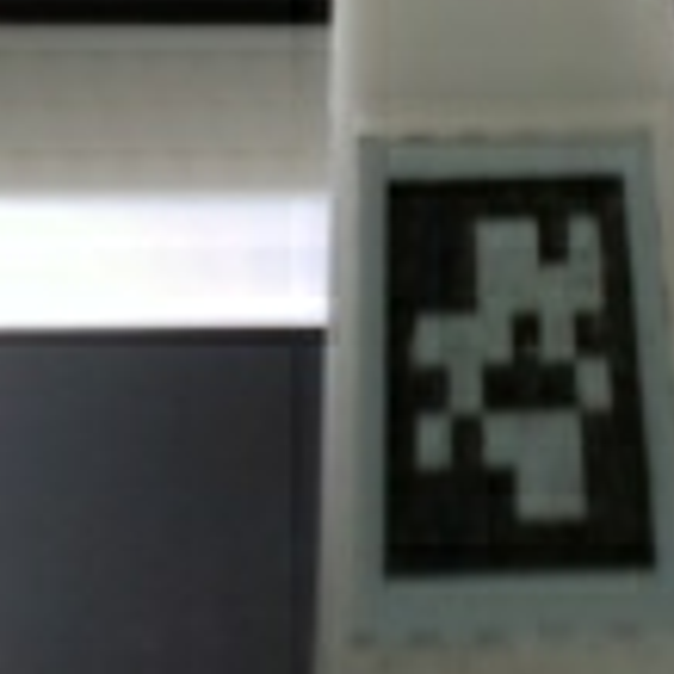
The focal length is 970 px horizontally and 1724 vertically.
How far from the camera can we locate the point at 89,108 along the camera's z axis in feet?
0.640

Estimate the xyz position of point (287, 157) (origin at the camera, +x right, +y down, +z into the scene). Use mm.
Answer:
(-9, -19, 186)

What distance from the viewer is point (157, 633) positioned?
29.5 centimetres

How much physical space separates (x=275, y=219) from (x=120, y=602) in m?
0.130

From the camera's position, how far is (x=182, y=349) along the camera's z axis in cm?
24.4

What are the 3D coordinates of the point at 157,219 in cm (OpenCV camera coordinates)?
(-3.3, -1.2, 18.5)

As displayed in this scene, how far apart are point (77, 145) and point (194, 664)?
13.3 centimetres

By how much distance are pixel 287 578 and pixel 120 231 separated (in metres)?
0.107

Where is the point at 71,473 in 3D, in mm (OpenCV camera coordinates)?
(-69, 20, 267)

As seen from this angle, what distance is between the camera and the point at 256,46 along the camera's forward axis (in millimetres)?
197

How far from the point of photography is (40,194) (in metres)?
0.188

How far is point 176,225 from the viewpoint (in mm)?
186

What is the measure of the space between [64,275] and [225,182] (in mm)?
33

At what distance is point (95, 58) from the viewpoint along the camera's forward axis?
0.656 feet

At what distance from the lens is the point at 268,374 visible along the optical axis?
244mm

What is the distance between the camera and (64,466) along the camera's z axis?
0.870ft
